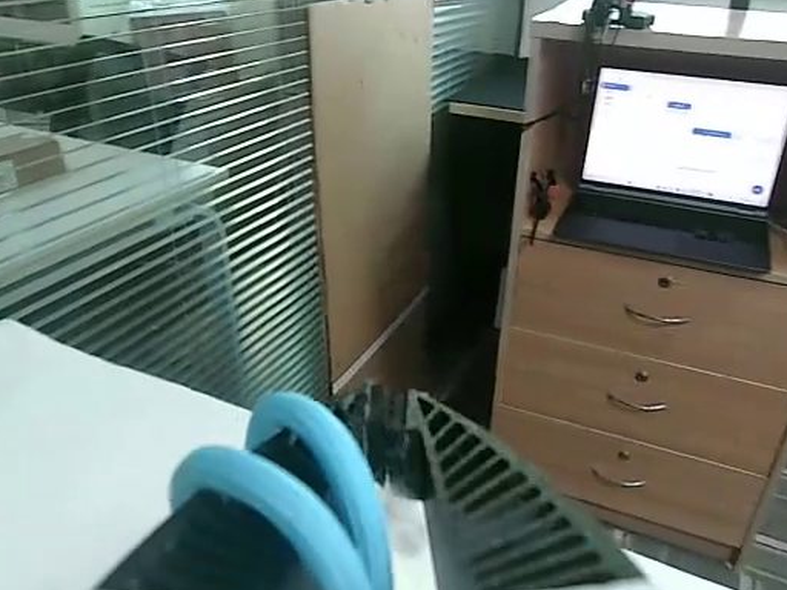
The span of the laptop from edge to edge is 0.3 m.
